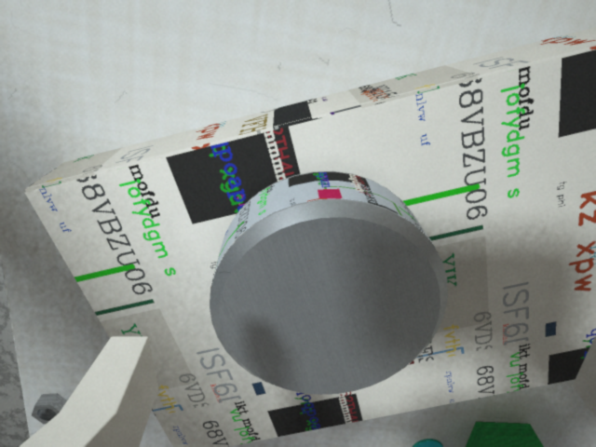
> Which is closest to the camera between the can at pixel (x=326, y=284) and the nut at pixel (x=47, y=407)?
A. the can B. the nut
A
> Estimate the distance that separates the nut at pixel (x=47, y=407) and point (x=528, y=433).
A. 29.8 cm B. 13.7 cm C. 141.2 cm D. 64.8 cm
A
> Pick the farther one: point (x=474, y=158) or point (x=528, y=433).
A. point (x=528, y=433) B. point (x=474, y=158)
A
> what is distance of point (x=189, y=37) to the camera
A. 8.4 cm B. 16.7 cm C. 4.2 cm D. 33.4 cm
B
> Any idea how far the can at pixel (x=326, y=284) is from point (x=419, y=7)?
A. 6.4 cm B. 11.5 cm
B
